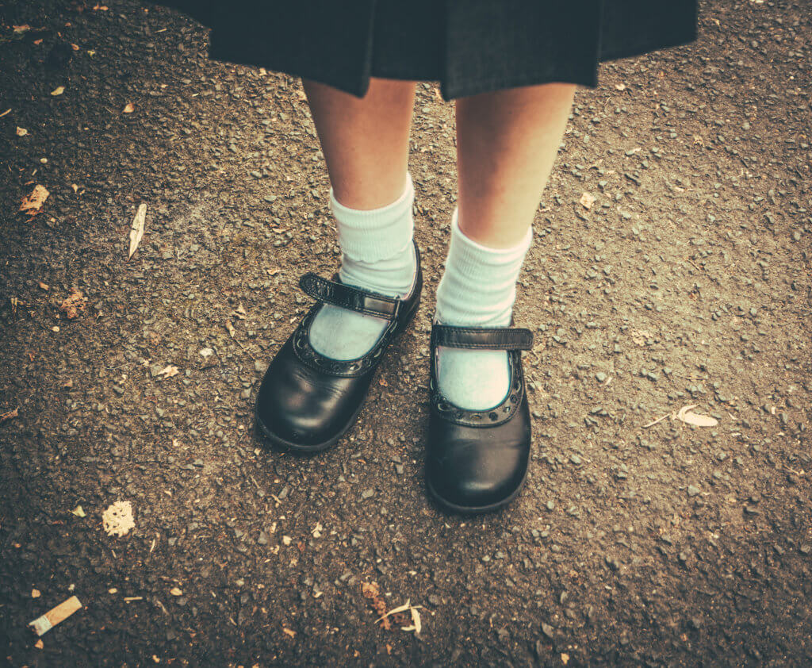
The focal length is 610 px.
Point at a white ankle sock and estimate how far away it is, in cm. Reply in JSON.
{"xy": [476, 306], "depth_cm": 41.1}
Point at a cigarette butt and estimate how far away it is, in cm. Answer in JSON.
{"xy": [55, 615], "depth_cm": 39.9}
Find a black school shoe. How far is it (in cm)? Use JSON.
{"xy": [320, 380], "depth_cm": 43.8}
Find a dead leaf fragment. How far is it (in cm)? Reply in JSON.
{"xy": [137, 228], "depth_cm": 54.8}
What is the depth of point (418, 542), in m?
0.428
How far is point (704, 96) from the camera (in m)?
0.649
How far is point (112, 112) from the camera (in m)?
0.614
